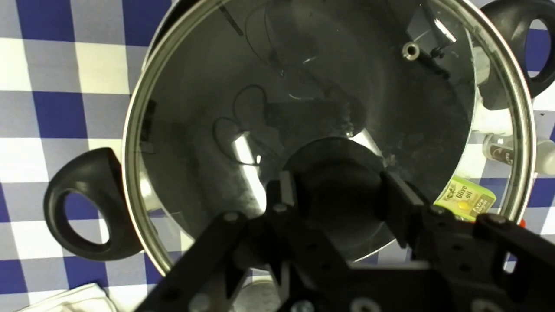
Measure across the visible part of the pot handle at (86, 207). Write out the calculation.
True size ≈ 7.4 cm
Edge pixels: (74, 158), (100, 260)
Size in pixels = √((100 − 74)² + (260 − 158)²) = 105 px
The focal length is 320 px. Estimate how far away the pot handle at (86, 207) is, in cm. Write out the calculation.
Distance from the camera = focal length × true size / size in pixels = 320 × 7.4 / 105 = 22.6 cm
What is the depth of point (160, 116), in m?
0.198
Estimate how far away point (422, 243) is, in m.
0.113
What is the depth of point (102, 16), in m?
0.267
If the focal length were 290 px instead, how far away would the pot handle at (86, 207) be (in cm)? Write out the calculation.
Distance from the camera = focal length × true size / size in pixels = 290 × 7.4 / 105 = 20.4 cm
